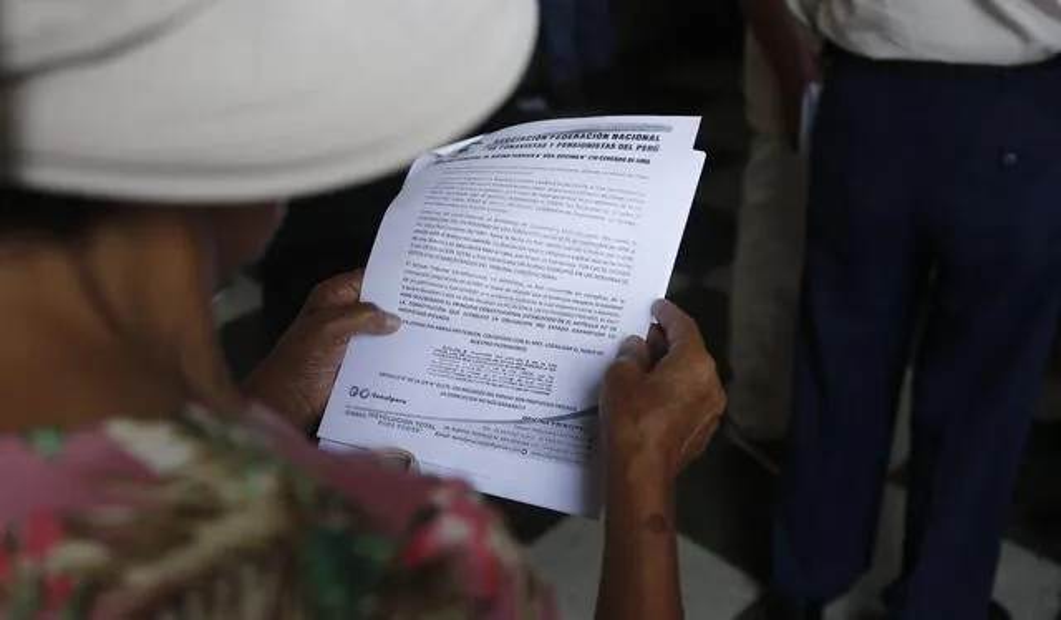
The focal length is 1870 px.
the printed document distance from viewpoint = 4.0 ft
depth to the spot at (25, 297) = 2.8 ft
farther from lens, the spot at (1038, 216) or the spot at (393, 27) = the spot at (1038, 216)
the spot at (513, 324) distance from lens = 4.1 ft
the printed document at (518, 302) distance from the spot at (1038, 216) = 1.9 ft
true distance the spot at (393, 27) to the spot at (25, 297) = 0.7 ft
